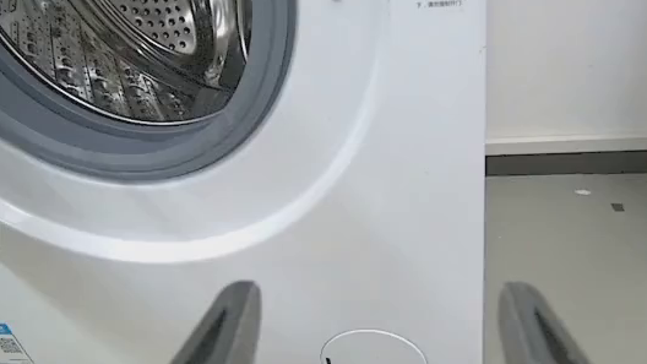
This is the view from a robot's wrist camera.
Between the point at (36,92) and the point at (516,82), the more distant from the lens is the point at (516,82).
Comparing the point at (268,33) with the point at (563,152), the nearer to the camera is the point at (268,33).
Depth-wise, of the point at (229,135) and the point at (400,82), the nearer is the point at (400,82).
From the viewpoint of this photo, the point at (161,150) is 543 millimetres away.
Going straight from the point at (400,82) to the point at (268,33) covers 102 millimetres.
